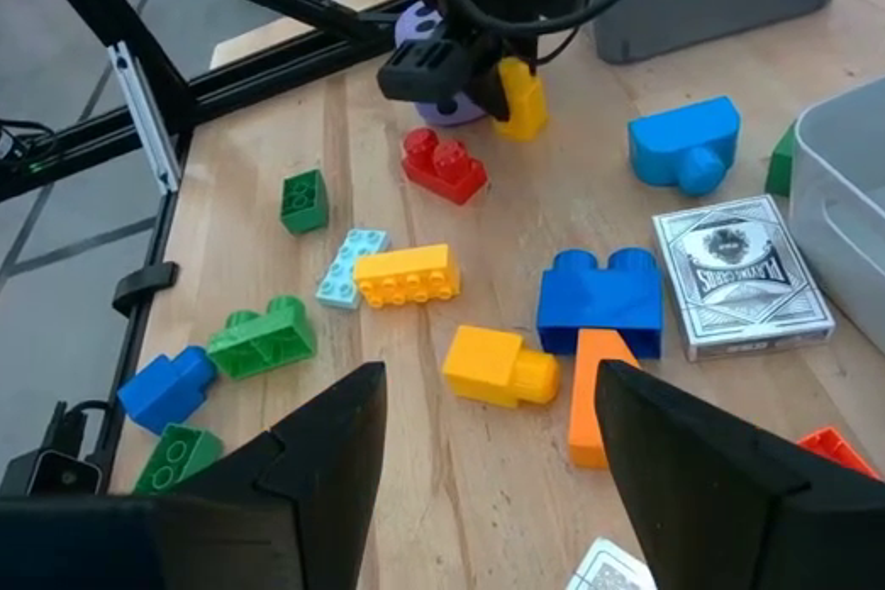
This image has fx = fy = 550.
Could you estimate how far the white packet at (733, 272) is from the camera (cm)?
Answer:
~29.1cm
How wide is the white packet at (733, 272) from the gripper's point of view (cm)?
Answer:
~6.6cm
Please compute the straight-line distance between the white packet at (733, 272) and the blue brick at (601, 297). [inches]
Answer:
~2.8in
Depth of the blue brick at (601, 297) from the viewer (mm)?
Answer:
~293mm
